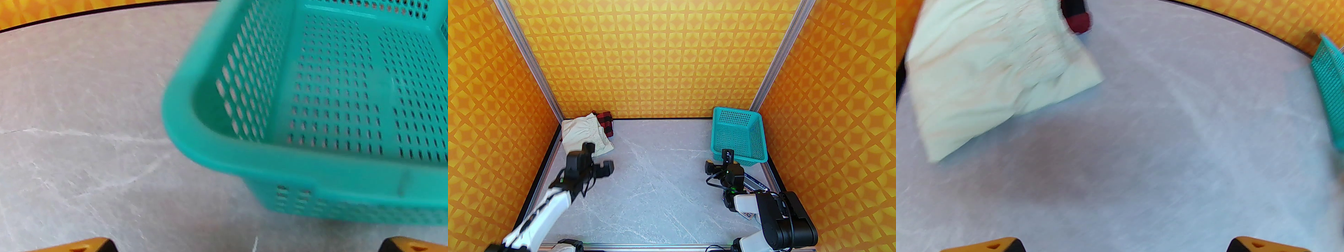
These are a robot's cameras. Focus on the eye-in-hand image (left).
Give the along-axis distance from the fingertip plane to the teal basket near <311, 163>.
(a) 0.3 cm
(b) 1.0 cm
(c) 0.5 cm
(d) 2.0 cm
d
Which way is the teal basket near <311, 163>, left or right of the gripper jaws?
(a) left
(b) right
b
